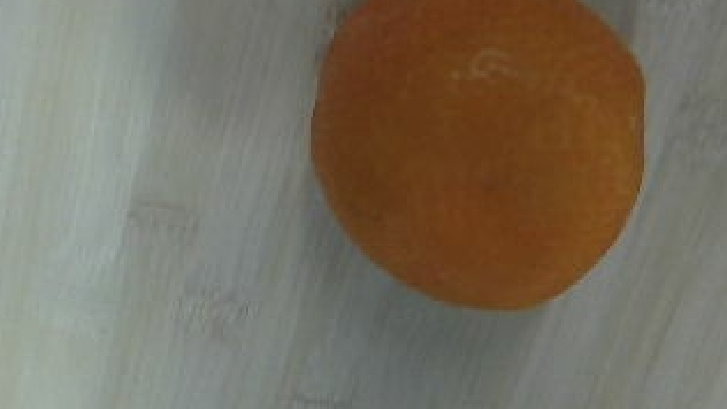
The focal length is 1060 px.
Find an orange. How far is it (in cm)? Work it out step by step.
Location: (477, 125)
Edge pixels: (311, 135), (640, 135)
Size in pixels = 640 - 311 = 329 px
Physical size ≈ 6.3 cm
Distance from the camera = focal length · physical size / size in pixels = 1060 · 6.3 / 329 = 20.3 cm
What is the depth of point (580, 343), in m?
0.288
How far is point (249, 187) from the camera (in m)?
0.271
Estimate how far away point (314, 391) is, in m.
0.291
